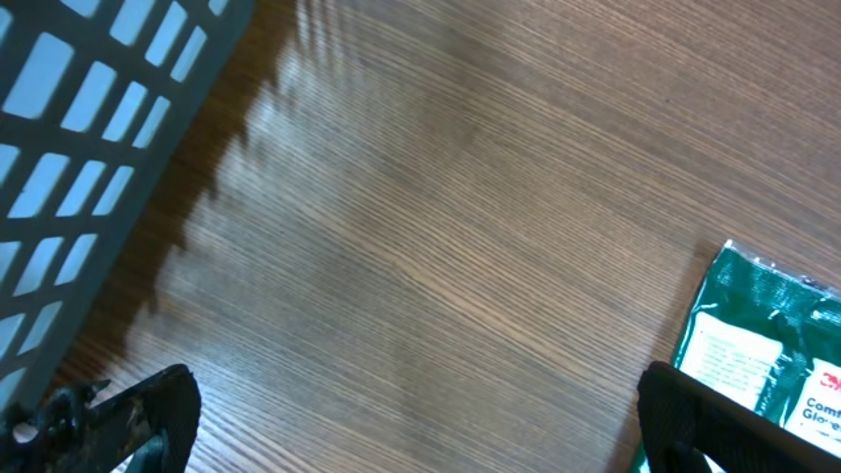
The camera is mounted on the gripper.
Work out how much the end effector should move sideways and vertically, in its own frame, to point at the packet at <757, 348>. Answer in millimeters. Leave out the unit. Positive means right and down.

+197, +95

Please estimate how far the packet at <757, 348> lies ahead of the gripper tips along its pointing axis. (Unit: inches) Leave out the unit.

4.9

